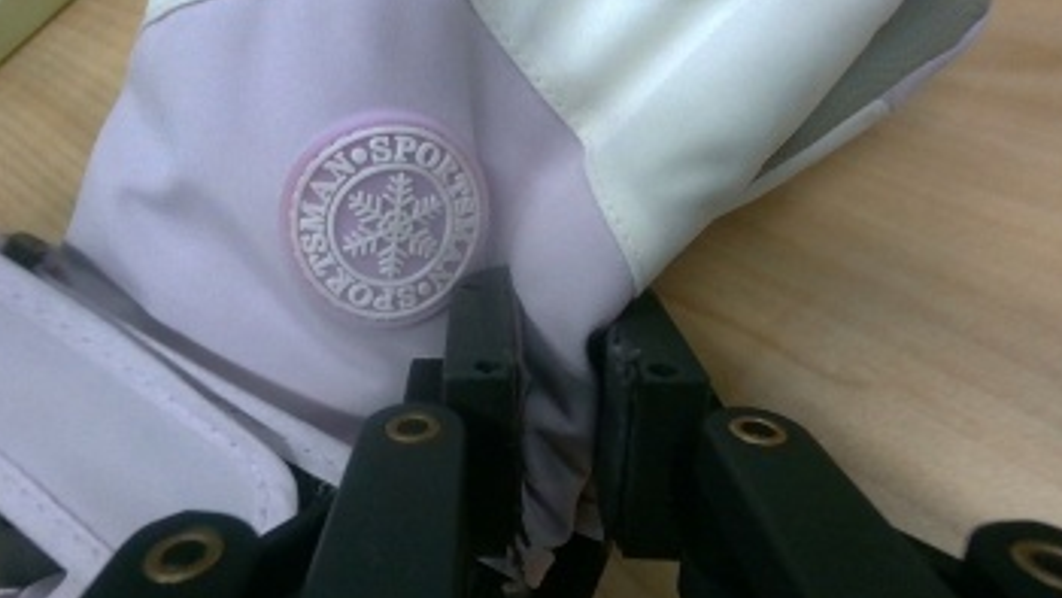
1. How wide is the round snowflake badge from the gripper's point of view?
Approx. 2.7 cm
2. What's the depth to the round snowflake badge?
Approx. 9.1 cm
